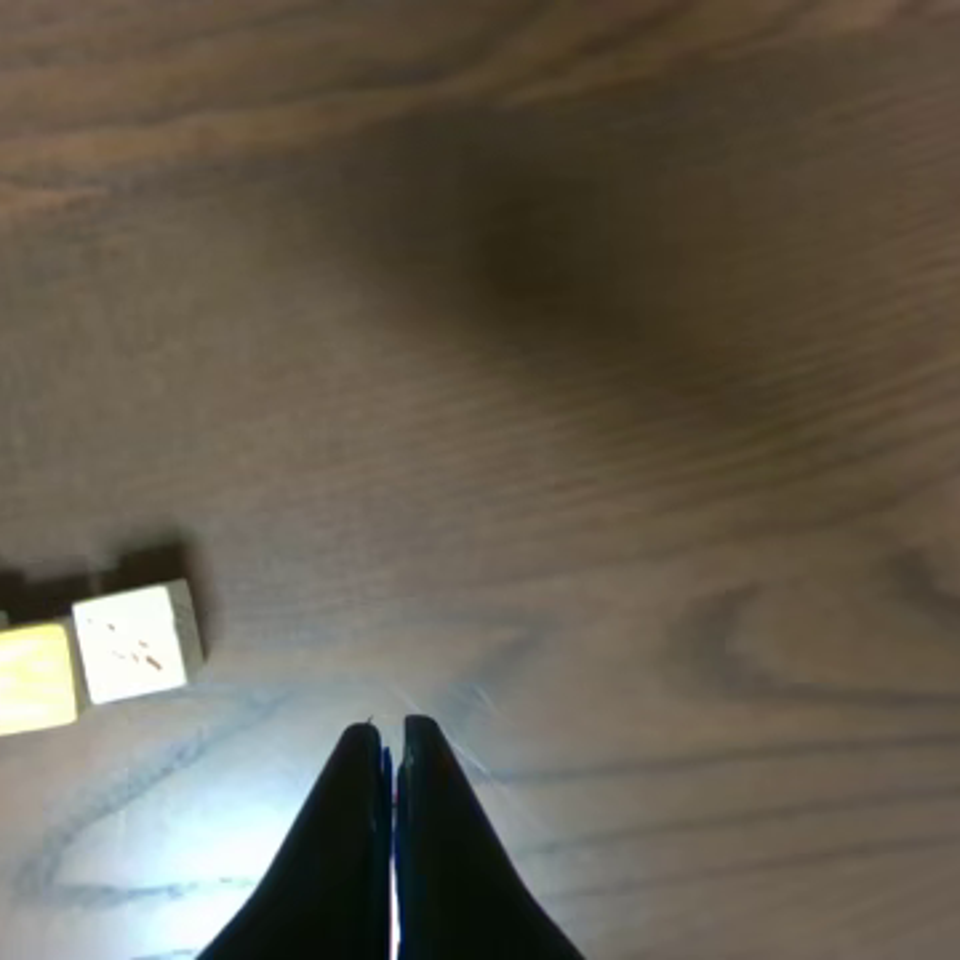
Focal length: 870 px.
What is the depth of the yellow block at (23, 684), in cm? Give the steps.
Real size ≈ 3.0 cm
Edge pixels: (15, 631), (31, 729)
Size in the image = √((31 - 15)² + (729 - 631)²) = 99 px
Depth = focal length × real size / size in the image = 870 × 3.0 / 99 = 26.4 cm
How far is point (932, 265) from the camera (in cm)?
29.4
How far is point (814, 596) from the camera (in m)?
0.289
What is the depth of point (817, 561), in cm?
29.0
